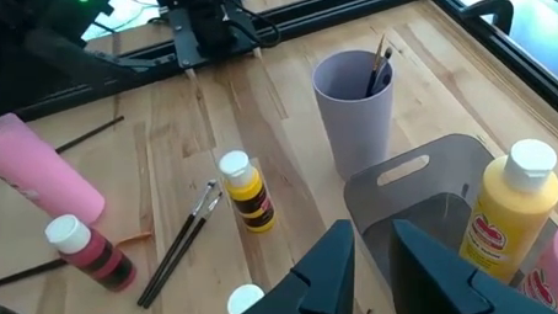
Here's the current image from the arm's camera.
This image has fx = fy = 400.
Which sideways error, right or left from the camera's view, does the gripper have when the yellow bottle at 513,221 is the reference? left
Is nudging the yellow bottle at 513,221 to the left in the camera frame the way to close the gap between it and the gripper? yes
